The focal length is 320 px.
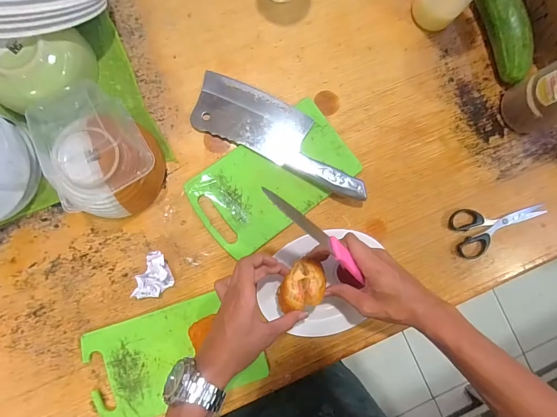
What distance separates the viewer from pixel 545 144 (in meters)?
0.510

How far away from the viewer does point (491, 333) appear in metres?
1.382

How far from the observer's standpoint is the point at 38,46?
40.5 cm

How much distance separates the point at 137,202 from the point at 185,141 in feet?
0.363

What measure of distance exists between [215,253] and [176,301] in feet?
0.284

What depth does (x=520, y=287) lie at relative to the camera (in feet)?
4.255

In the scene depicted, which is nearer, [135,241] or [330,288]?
[330,288]

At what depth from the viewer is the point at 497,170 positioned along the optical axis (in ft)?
1.650

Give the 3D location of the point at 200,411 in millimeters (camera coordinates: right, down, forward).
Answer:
(-75, 195, 310)

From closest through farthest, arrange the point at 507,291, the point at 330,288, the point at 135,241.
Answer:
the point at 330,288 < the point at 135,241 < the point at 507,291

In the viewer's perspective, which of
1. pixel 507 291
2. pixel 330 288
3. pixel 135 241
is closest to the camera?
pixel 330 288

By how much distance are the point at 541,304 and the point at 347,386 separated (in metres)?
1.217

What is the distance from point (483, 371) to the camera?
0.323 meters

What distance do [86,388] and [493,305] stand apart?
1.483 m

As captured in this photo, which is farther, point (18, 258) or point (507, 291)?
point (507, 291)

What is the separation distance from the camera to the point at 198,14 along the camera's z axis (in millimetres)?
487

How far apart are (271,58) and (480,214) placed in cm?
39.6

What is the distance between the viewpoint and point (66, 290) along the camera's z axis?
1.484 feet

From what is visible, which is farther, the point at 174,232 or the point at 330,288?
the point at 174,232

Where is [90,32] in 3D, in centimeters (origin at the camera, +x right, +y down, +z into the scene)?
(-27.6, -25.8, 47.3)

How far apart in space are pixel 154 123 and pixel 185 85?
2.84 inches

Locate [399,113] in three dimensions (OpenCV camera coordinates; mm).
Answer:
(186, -147, 499)

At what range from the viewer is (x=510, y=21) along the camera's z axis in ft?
1.546
